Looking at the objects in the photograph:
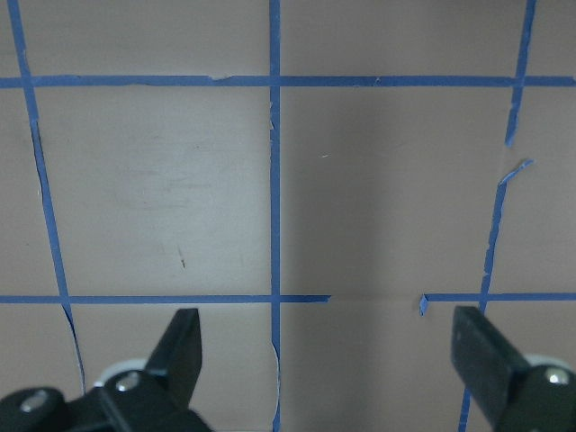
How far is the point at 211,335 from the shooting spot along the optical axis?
49.3cm

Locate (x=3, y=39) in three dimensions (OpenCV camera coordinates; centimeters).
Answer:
(-27.2, -16.4, 38.9)

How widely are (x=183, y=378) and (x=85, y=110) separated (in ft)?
1.201

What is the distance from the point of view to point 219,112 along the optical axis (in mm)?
413

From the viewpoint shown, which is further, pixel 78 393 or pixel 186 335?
pixel 78 393

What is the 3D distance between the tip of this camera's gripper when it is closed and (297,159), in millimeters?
286

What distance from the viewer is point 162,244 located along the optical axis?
17.95 inches

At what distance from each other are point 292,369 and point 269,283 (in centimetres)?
12.0

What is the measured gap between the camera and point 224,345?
0.498 meters

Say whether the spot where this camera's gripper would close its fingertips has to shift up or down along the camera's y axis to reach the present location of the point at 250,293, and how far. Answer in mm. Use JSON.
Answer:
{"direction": "down", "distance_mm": 51}

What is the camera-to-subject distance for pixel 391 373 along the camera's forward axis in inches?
20.24

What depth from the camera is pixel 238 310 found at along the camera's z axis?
0.483m

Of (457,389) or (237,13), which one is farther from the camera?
(457,389)

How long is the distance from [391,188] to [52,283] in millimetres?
387

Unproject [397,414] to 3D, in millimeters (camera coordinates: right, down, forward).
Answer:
(130, 254, 534)

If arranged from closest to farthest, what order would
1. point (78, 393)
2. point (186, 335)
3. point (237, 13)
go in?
1. point (186, 335)
2. point (237, 13)
3. point (78, 393)

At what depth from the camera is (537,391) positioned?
9.3 centimetres

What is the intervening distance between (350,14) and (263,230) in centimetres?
22.9

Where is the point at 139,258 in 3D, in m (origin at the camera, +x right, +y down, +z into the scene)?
(-0.170, 0.048, 0.461)

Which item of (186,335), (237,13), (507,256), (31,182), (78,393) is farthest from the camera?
(78,393)

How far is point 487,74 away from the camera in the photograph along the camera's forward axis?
40.6 cm

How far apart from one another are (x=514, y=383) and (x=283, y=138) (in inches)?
13.60

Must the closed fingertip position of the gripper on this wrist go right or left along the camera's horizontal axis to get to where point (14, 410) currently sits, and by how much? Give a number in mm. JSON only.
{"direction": "left", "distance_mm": 71}

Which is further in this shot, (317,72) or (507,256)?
(507,256)

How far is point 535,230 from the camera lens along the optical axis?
0.458 m

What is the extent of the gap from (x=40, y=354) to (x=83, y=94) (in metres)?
0.313

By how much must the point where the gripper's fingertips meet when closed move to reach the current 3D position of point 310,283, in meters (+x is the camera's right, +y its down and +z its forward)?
(0.006, 0.039, 0.315)
